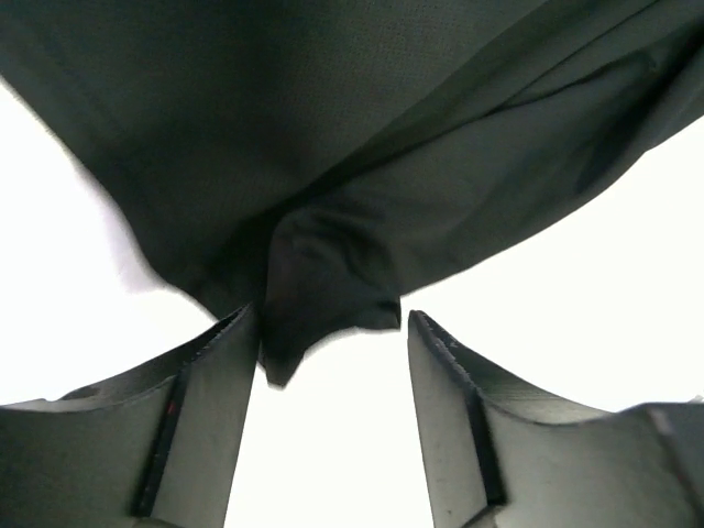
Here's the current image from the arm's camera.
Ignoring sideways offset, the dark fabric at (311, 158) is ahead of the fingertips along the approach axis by 0.050 m.
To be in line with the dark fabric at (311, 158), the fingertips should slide 0.009 m to the left.
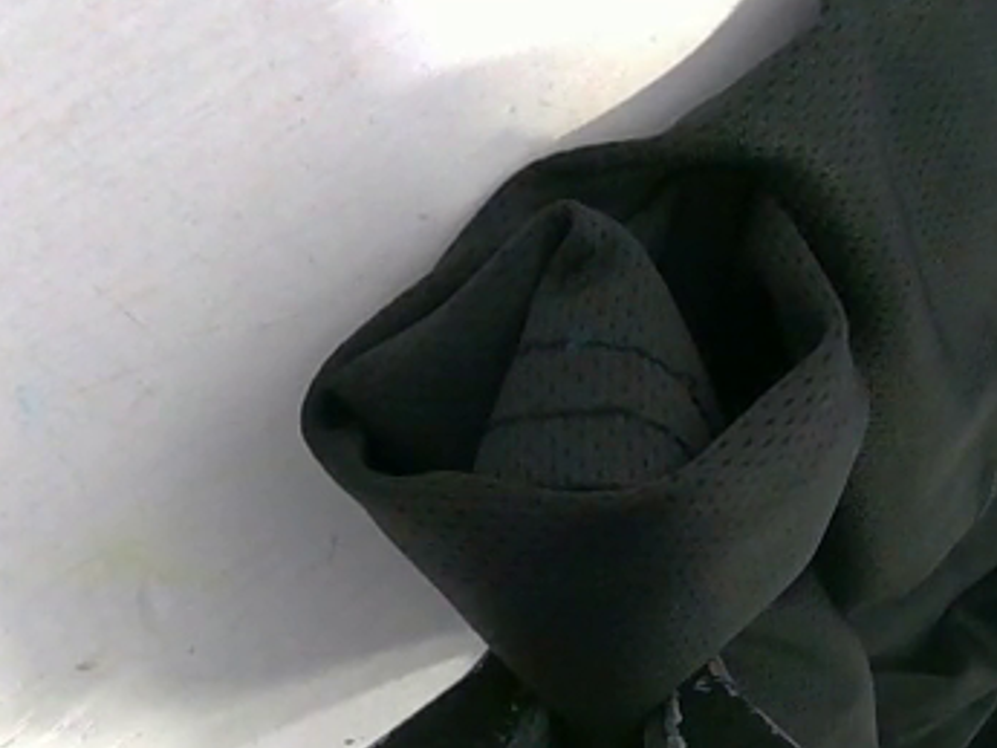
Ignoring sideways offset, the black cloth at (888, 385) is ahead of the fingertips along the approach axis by 0.020 m.
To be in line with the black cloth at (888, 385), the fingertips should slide 0.034 m to the right.
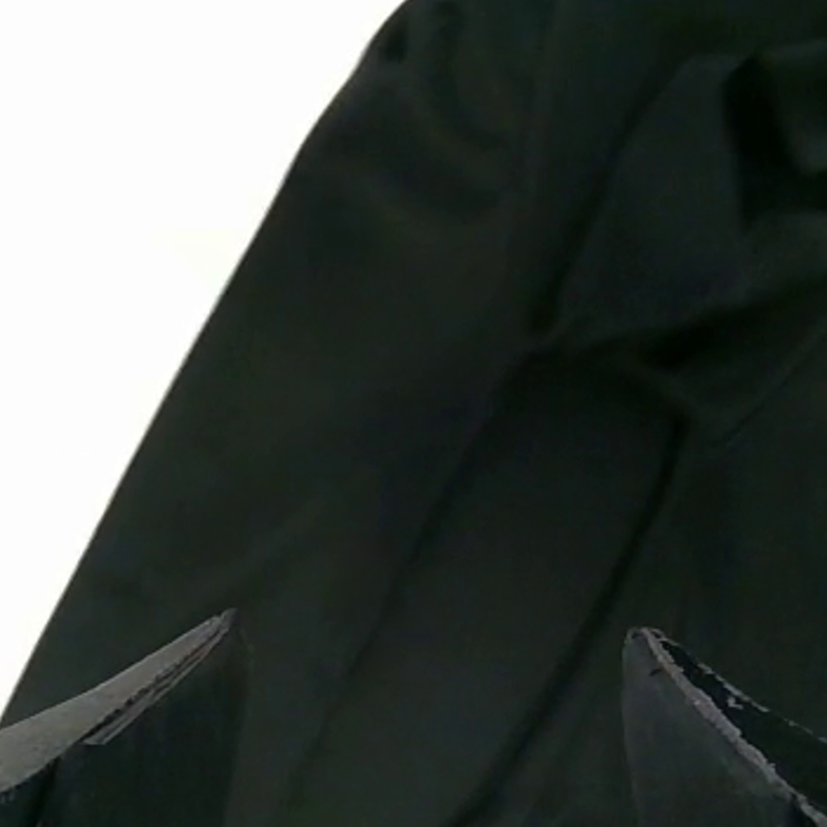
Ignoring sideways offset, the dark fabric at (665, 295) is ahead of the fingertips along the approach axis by 0.161 m.
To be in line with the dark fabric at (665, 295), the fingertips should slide 0.065 m to the right.
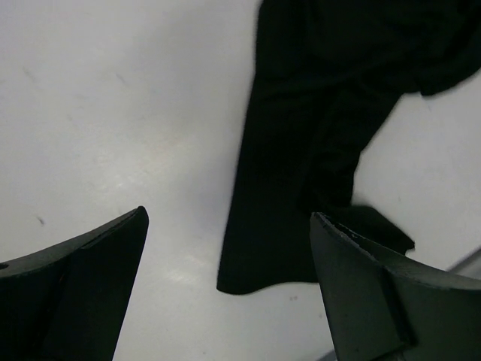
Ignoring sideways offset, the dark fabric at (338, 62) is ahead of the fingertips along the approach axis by 0.206 m.
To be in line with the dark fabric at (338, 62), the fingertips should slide 0.105 m to the right.
